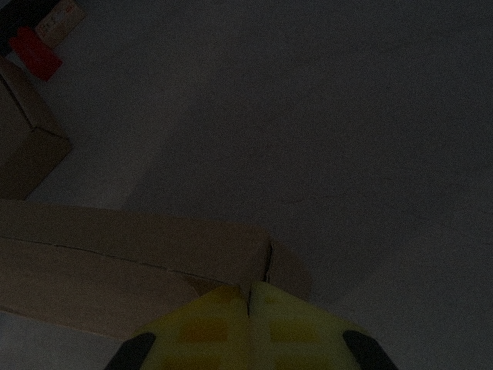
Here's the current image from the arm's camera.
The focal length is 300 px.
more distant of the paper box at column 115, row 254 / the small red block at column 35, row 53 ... The small red block.
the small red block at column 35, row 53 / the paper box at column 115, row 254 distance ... 14 in.
